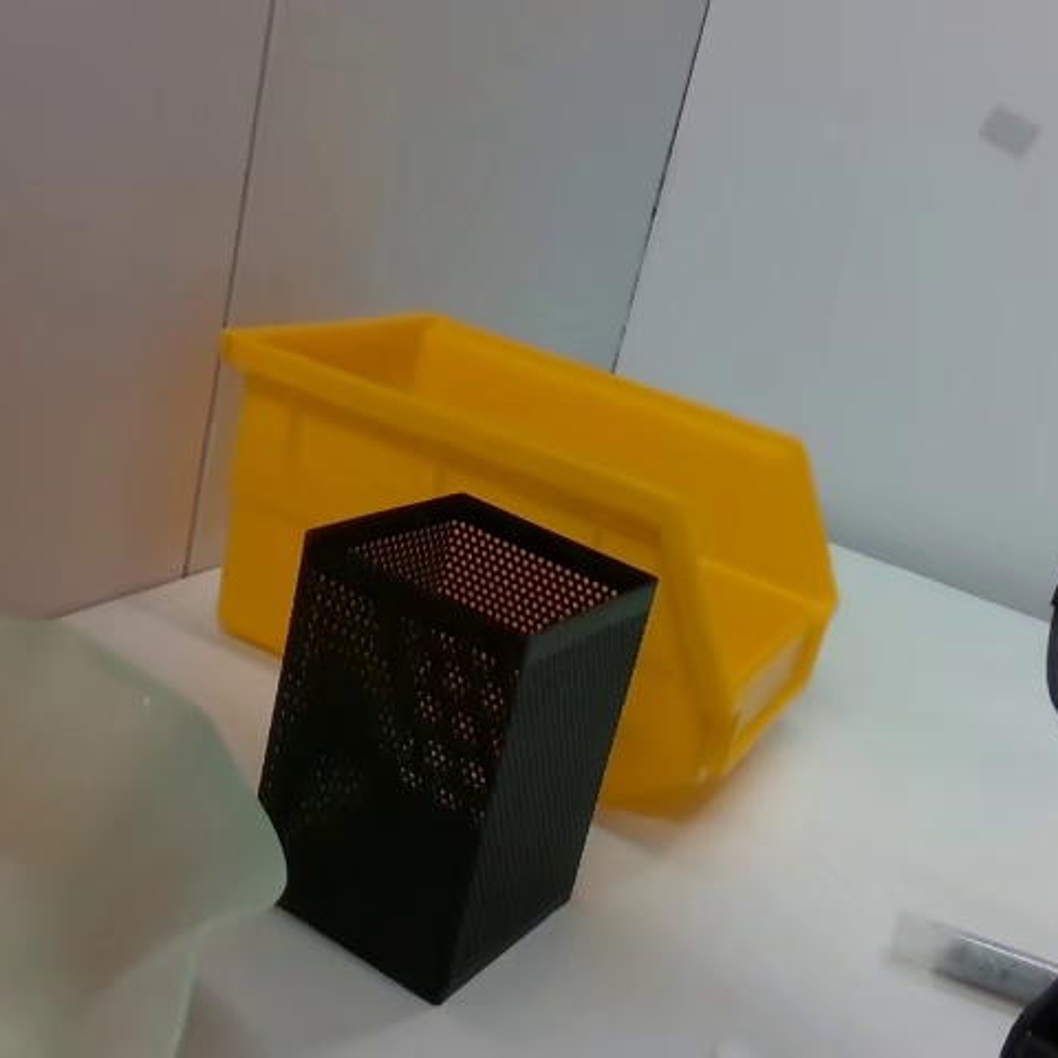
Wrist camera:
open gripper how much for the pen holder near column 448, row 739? It's about 9.9 cm across.
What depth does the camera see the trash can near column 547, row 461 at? Somewhere near 43.4 cm.
